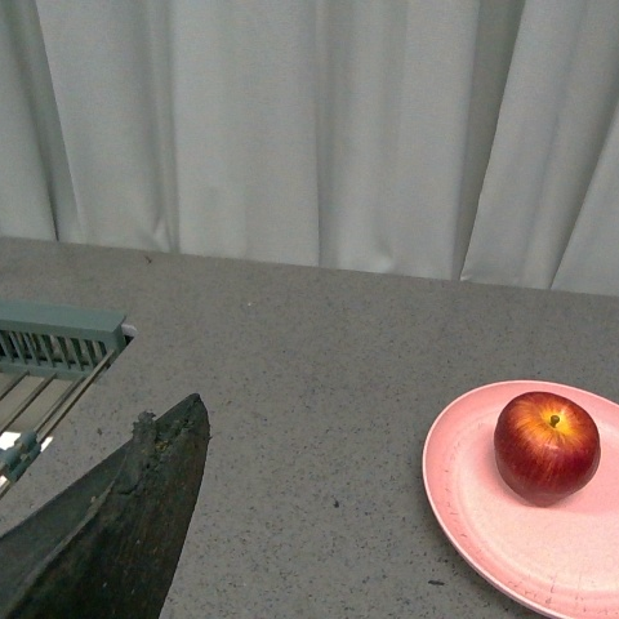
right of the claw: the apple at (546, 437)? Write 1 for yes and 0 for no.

1

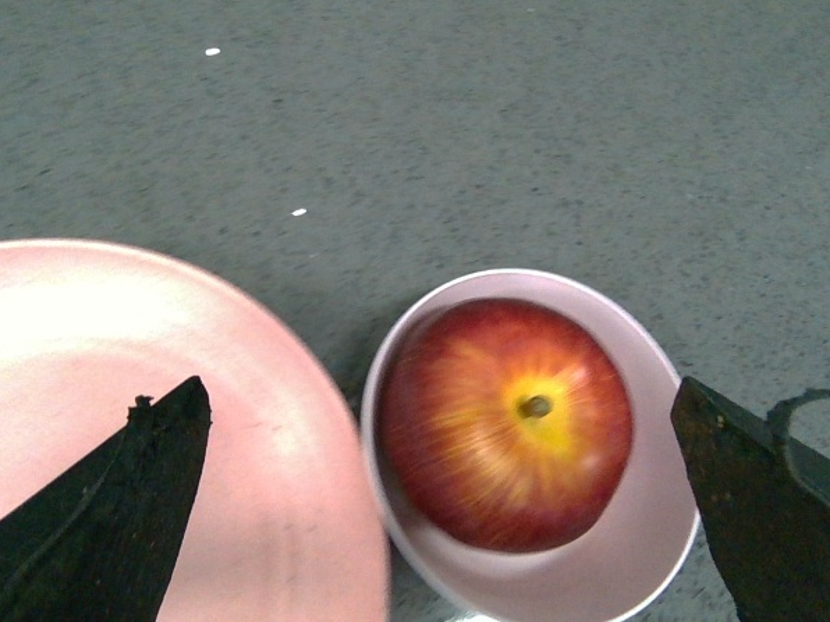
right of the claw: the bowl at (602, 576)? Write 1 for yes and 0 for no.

1

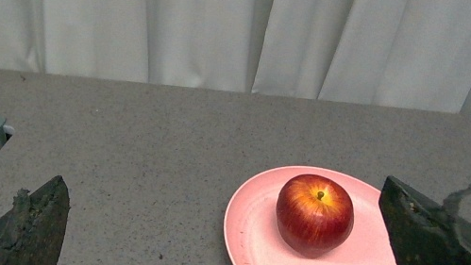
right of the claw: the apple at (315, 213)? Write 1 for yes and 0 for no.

1

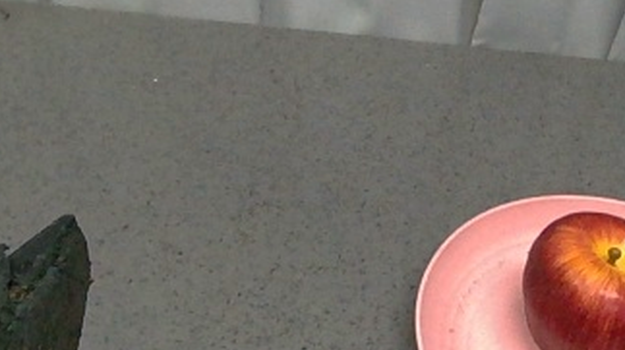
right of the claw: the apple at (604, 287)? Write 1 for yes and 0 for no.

1

